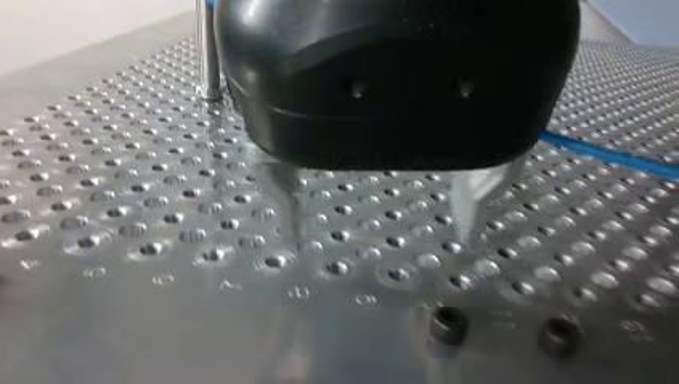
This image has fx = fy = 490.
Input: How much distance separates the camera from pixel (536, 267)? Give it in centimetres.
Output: 17 centimetres
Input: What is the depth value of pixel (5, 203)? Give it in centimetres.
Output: 18 centimetres
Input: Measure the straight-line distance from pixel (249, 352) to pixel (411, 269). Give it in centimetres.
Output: 6 centimetres
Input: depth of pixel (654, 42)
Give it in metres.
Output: 0.82 metres
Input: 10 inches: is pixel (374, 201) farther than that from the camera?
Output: No
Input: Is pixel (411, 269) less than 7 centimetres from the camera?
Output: No
